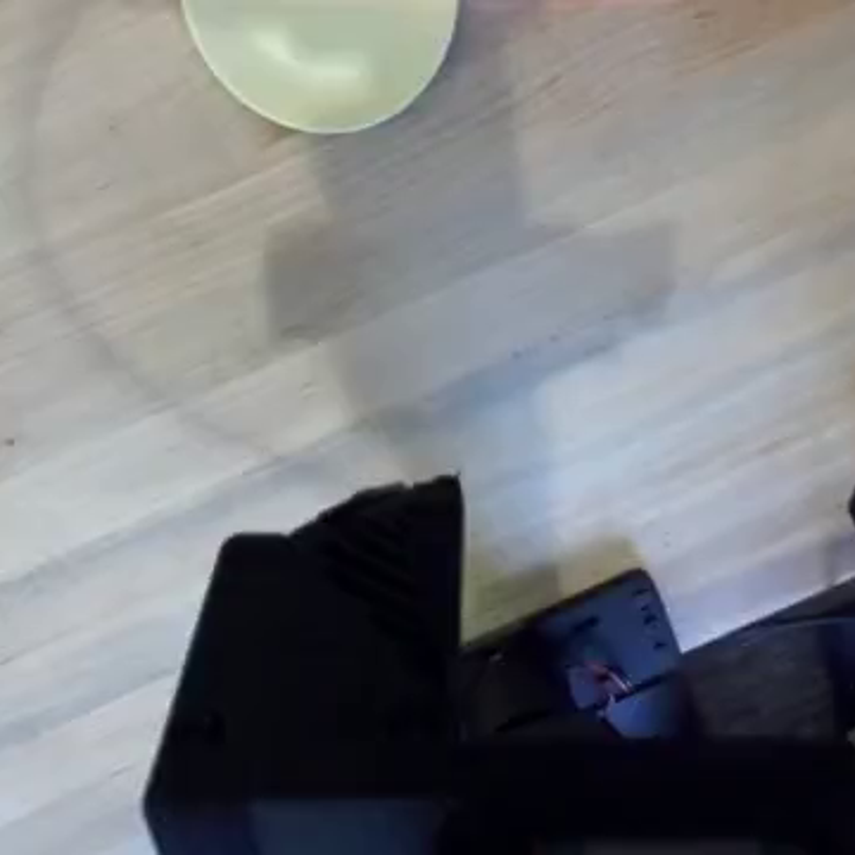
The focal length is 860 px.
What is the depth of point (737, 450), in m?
0.483
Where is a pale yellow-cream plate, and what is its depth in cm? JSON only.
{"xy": [321, 55], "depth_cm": 37.5}
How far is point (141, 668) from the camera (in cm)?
47.6
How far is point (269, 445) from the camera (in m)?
0.441
